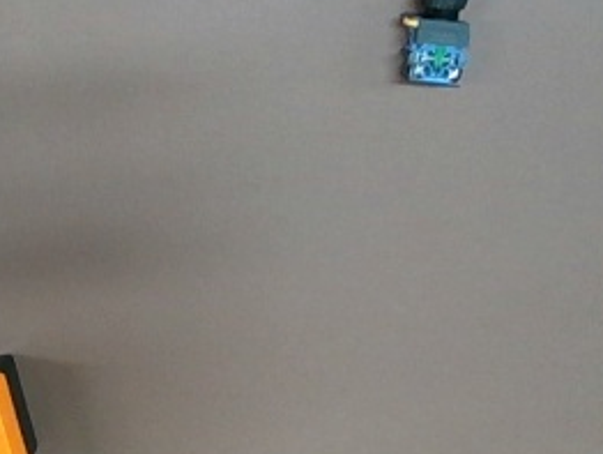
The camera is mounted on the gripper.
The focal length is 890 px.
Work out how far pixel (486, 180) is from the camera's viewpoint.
61.5 cm

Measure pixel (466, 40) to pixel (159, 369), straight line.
30.3 cm

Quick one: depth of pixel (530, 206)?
62.3 cm

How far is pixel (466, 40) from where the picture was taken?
56.0 cm

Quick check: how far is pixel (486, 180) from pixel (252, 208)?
15.8 cm

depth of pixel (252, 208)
60.2 cm

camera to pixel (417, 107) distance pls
59.5 cm

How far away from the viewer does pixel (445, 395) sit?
65.7 cm

